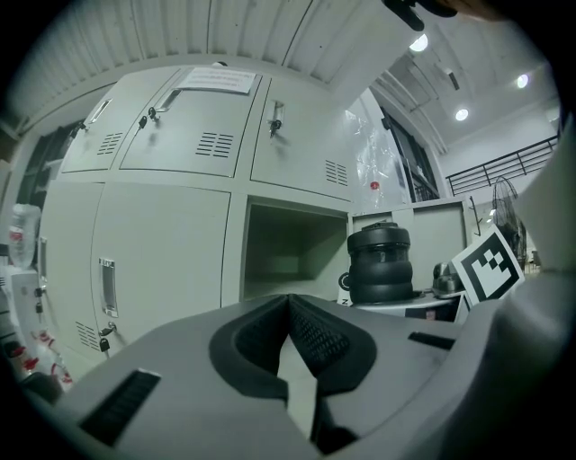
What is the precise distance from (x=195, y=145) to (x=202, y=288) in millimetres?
280

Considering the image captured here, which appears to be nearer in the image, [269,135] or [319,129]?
[269,135]

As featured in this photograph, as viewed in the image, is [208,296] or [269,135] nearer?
[208,296]

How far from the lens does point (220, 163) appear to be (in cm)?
23.6

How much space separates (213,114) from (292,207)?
29.5 centimetres

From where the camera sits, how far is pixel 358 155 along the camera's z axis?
0.509 m

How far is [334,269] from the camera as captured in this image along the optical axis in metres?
0.439

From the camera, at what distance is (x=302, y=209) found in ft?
0.997

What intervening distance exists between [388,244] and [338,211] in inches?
7.59

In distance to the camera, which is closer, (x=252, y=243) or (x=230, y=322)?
(x=230, y=322)

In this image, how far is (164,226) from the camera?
0.188 metres

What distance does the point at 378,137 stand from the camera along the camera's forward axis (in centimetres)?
62.9

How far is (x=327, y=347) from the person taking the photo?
0.203ft

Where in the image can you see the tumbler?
[380, 265]

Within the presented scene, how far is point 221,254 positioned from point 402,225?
1.162ft

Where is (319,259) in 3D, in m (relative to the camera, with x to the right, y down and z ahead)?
(0.127, 0.120, 0.528)

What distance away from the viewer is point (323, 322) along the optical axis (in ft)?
0.226

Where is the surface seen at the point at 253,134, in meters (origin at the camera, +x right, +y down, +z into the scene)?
(-0.079, -0.216, 0.267)
